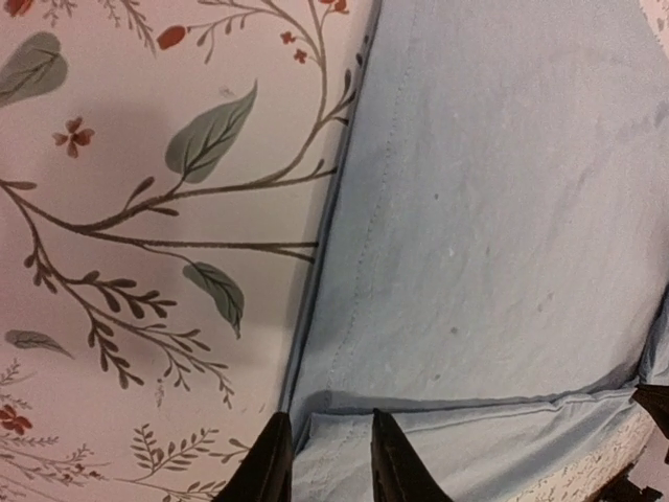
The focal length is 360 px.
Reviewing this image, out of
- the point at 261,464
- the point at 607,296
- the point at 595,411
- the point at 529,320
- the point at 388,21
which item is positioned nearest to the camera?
the point at 261,464

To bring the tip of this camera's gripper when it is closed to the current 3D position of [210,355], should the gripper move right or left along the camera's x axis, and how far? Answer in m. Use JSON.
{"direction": "left", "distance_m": 0.038}

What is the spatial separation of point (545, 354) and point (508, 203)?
10.3 cm

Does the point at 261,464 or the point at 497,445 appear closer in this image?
the point at 261,464

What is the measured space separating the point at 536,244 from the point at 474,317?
0.05m

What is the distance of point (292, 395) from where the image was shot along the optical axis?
0.12 meters

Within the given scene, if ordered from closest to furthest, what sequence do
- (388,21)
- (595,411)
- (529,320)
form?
(388,21) < (529,320) < (595,411)

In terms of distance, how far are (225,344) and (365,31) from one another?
4.25 inches

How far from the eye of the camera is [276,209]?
0.335 feet

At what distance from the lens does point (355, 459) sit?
13.5 cm

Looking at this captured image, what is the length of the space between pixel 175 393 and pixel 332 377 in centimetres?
5.5

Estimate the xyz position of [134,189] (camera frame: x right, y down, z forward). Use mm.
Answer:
(-53, -15, 86)

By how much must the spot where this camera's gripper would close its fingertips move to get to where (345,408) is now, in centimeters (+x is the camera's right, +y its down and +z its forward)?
(0.5, 1.0, 3.4)

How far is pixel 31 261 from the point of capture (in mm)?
78

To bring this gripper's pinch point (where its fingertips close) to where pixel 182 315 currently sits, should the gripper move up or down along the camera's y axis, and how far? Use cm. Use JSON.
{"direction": "up", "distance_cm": 3.1}

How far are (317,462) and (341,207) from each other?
0.10 m

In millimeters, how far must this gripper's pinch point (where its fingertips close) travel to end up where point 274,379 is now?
30

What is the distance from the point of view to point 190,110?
87mm

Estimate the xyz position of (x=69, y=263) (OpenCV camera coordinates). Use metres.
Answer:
(-0.075, 0.005, 0.083)

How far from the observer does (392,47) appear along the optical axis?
102 millimetres

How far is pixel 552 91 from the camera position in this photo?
0.13 metres

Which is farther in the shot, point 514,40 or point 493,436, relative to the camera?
point 493,436

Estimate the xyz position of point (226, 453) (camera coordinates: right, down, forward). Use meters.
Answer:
(-0.040, 0.078, 0.115)

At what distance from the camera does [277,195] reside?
10.1cm

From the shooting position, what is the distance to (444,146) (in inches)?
4.63

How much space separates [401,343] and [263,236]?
2.65 inches

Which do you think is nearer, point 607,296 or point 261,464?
point 261,464
